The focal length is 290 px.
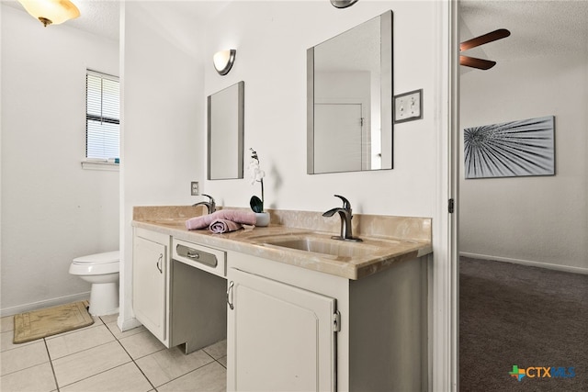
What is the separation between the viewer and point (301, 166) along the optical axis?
1693 millimetres

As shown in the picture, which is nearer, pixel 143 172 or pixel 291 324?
pixel 291 324

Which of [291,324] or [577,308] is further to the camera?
[577,308]

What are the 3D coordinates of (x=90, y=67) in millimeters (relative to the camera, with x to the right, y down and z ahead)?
(-1874, -1184, 2672)

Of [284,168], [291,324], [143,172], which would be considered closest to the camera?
[291,324]

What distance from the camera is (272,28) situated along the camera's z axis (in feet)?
6.16

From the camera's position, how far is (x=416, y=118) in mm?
1205

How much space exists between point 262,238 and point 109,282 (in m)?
1.76

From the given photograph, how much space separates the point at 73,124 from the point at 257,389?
2728mm

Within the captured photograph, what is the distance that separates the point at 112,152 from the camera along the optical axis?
9.34ft

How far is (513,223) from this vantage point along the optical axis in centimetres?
401

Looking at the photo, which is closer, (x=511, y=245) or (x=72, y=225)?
(x=72, y=225)

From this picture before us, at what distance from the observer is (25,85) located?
2350mm

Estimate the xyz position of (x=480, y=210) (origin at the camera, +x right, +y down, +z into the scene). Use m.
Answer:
(2.77, 0.22, 4.30)

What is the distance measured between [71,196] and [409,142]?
2.81m

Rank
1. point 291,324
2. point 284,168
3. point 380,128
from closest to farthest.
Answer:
point 291,324
point 380,128
point 284,168

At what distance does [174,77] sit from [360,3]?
1.61m

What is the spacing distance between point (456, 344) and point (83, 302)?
292cm

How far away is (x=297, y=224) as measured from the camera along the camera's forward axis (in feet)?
5.56

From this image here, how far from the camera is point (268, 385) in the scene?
40.2 inches

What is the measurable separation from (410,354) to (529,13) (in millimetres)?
3300

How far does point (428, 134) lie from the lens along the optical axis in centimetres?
117

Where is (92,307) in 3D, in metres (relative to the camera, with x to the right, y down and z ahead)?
(-1.61, 0.89, 2.31)
